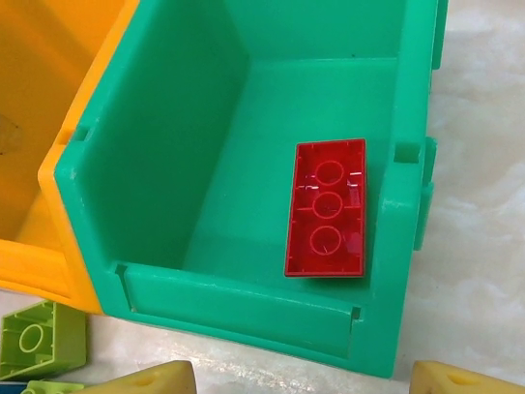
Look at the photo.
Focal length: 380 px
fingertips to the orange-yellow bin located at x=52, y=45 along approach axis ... 20 centimetres.
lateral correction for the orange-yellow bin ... Left.
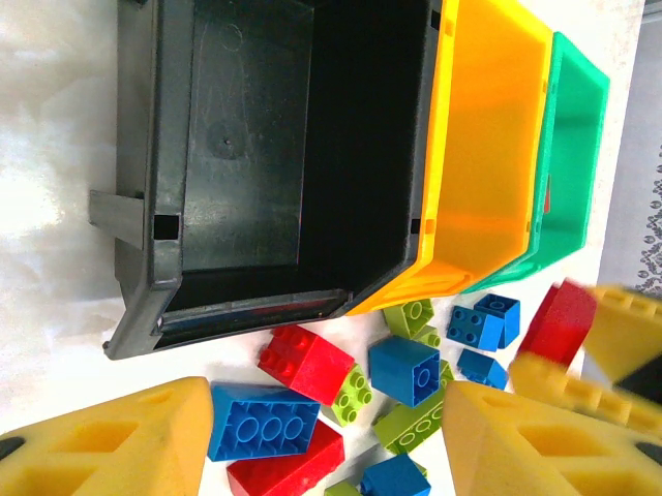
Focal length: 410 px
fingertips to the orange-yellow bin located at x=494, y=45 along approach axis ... 22 centimetres.
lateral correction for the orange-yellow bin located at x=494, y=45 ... Right.
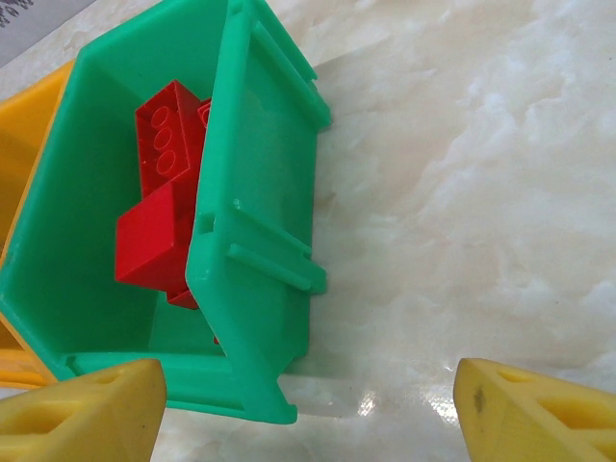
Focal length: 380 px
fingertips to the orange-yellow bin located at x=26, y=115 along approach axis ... 19 centimetres.
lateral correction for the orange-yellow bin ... Left.
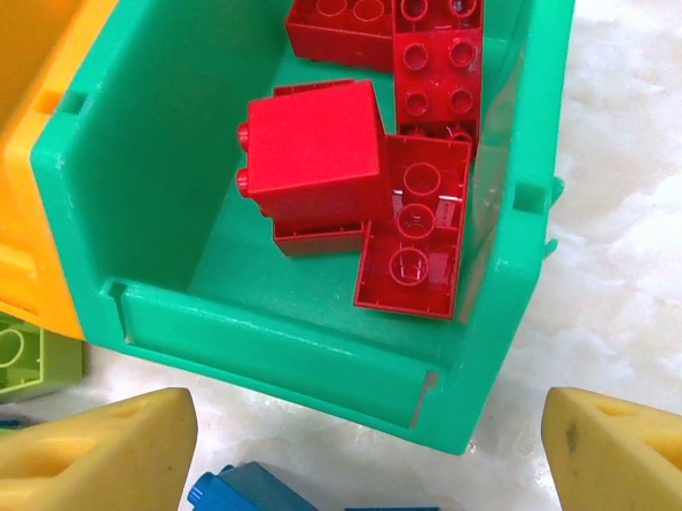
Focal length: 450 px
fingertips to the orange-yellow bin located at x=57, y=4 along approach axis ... 18 centimetres.
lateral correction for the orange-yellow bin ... Left.
